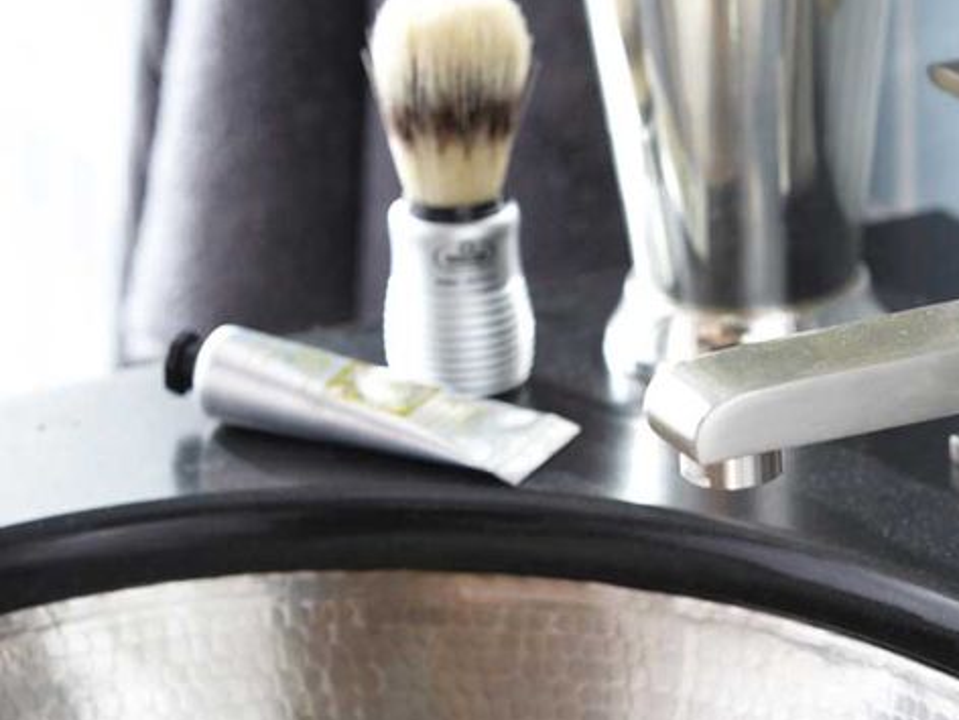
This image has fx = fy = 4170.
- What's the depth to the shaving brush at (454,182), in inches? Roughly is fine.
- Estimated at 40 in.
